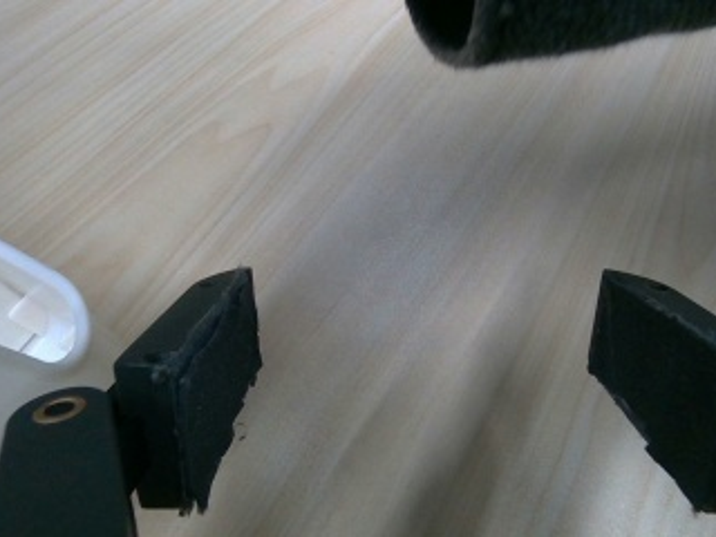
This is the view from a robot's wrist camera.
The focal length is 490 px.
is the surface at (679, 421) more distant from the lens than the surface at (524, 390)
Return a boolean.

False

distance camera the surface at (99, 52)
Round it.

~10 inches.

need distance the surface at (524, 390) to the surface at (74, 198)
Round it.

~7 inches.

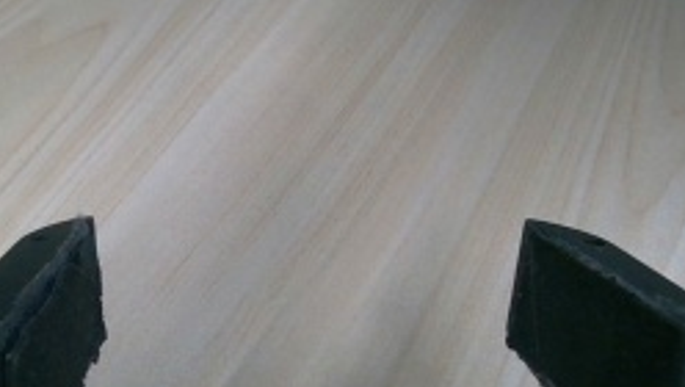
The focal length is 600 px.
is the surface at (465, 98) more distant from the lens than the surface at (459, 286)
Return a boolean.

True

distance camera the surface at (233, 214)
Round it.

~6 inches.

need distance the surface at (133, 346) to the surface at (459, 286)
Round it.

~3 inches.

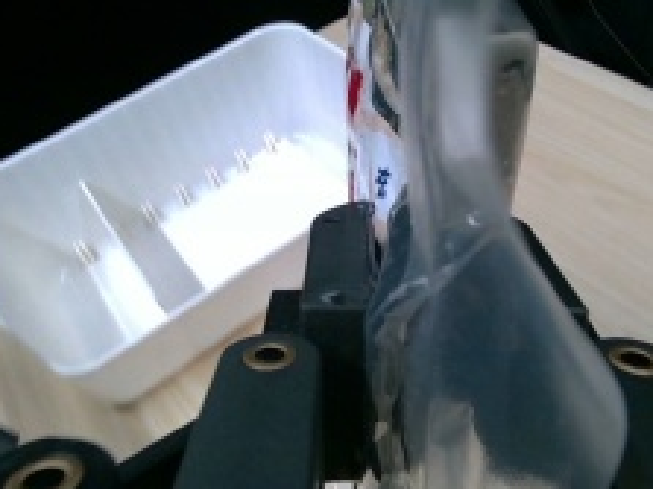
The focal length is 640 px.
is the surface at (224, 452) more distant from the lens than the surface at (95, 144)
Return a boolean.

False

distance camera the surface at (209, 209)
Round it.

~18 inches.

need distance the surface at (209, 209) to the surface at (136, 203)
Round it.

~2 inches.

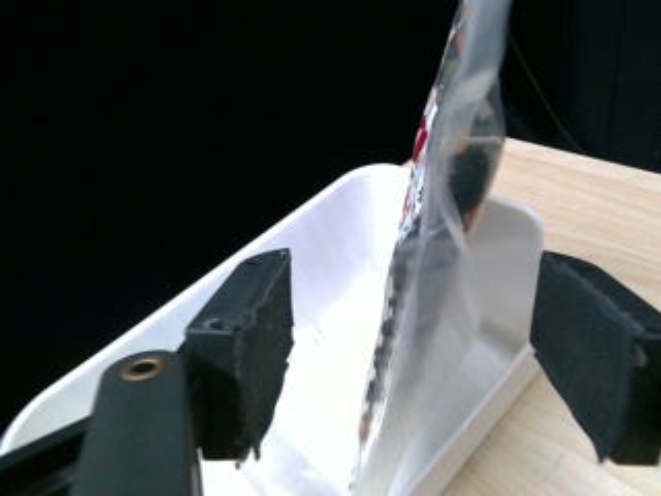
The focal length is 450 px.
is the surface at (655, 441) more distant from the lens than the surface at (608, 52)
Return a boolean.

False

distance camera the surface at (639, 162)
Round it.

~45 inches.

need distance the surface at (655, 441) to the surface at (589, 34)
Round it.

~50 inches.

